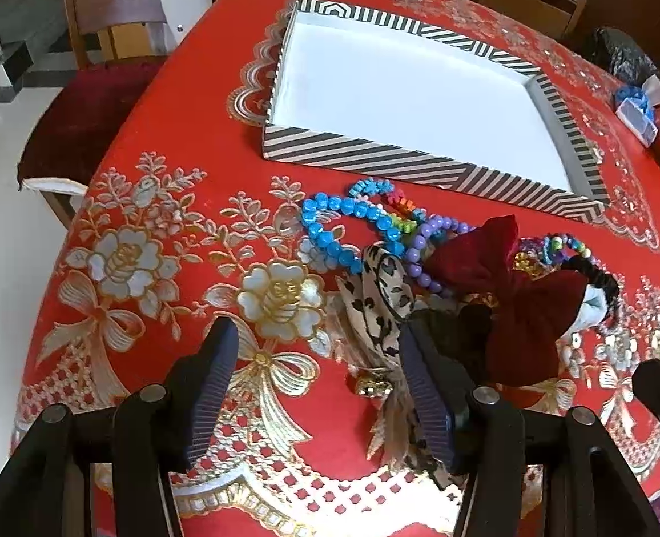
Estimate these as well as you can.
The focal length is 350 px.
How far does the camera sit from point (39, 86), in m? 1.138 m.
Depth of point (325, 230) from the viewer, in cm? 22.8 cm.
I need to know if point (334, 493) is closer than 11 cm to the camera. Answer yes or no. No.
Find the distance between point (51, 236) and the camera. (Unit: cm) 88.9 cm.
